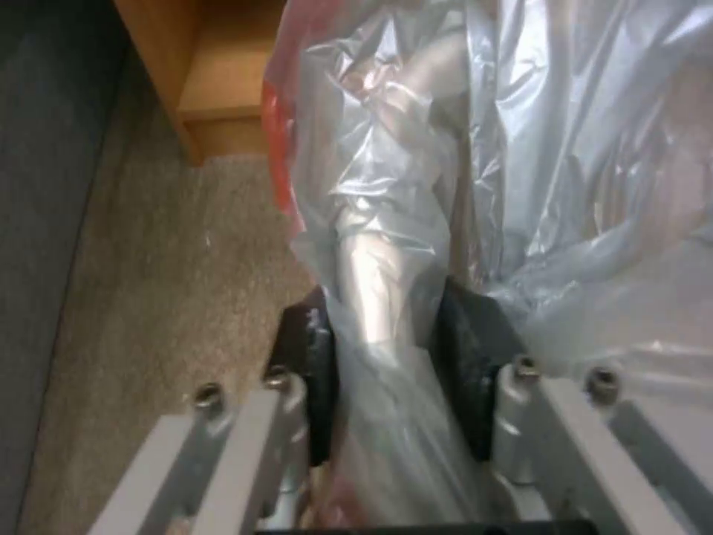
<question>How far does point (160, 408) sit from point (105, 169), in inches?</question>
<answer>10.4 inches</answer>
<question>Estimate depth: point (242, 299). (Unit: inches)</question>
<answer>15.9 inches</answer>
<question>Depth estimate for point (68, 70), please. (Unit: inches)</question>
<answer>16.9 inches</answer>
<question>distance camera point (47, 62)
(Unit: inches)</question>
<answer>15.7 inches</answer>
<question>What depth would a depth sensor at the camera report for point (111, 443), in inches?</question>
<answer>14.0 inches</answer>
